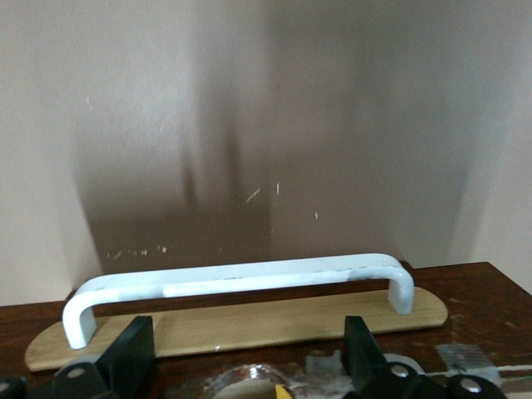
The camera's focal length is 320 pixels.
Input: Report the distance the pale wood strip near (249, 325) lies ahead of the fingertips along the gripper's heading. [mm] Use a full sentence.
Output: The along-axis distance from the fingertips to the pale wood strip near (249, 325) works out to 22 mm.
